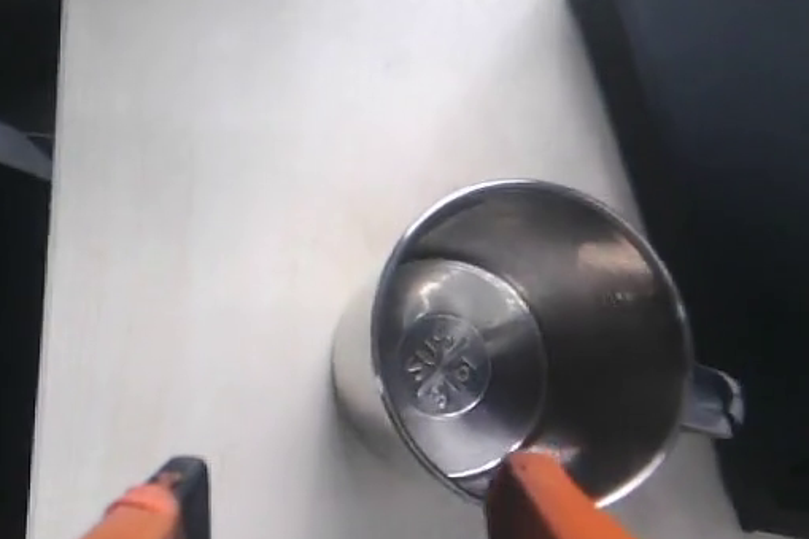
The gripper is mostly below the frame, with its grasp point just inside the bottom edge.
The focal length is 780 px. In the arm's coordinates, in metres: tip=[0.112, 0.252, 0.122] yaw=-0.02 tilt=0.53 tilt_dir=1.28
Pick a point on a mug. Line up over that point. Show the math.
Mug: at (526, 339)
Going straight down, the gripper lands at: (289, 466)
Gap right in the picture ≈ 0.076 m
Gap up in the picture ≈ 0.043 m
Picture right, in the arm's axes = (cos(yaw), sin(yaw)) = (cos(-0.02), sin(-0.02)) = (1.000, -0.020)
Picture up, in the arm's axes = (-sin(yaw), cos(yaw)) = (0.020, 1.000)
Move = gap right × picture right + gap up × picture up = 0.076 × (1.000, -0.020) + 0.043 × (0.020, 1.000) = (0.077, 0.041) m
Goal = tip + move = (0.112, 0.252) + (0.077, 0.041) = (0.189, 0.293) m
Length of the move = √(0.077² + 0.041²) = 0.087 m
Already lined up (within 0.02 m)? 0.087 ≥ 0.02, so no
